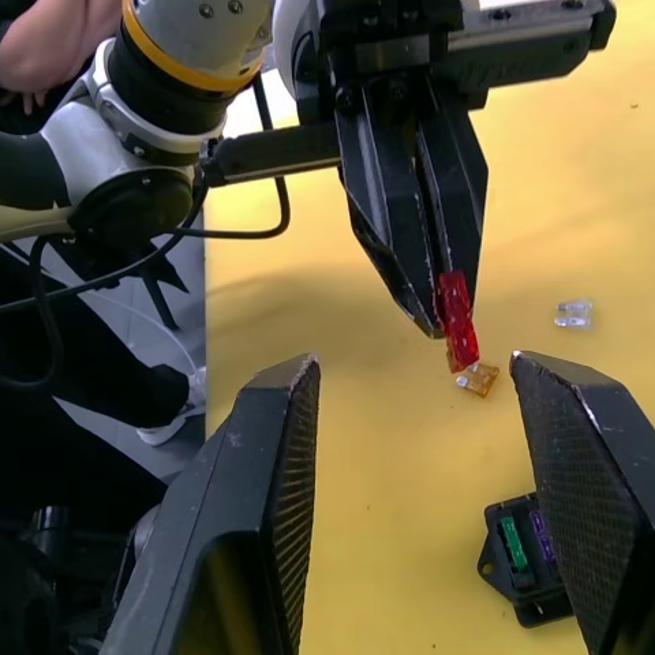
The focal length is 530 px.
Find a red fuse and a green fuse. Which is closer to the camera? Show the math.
Red fuse: pixel (453, 299), depth ~ 11.6 cm
Green fuse: pixel (511, 532), depth ~ 21.4 cm
Comparison: 11.6 < 21.4
Closer: red fuse
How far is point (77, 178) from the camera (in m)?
0.265
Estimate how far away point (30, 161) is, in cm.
25.7
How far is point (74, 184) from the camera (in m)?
0.266
